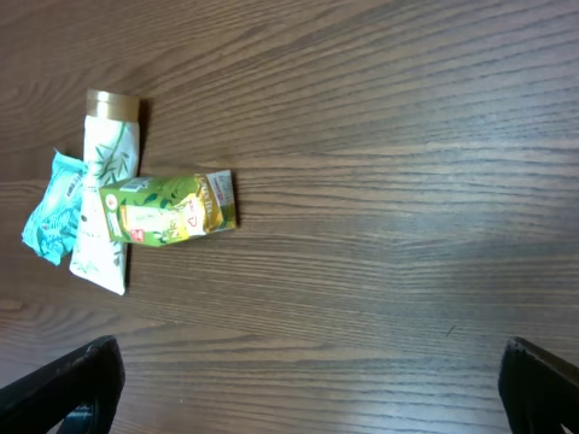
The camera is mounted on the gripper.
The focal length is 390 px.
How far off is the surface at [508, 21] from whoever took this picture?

Somewhere near 10.3 inches.

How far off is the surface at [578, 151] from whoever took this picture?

Somewhere near 9.7 inches.

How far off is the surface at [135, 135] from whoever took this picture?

Somewhere near 16.3 inches.

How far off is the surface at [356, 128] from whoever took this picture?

Somewhere near 12.4 inches.

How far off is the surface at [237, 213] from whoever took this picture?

Somewhere near 14.6 inches.

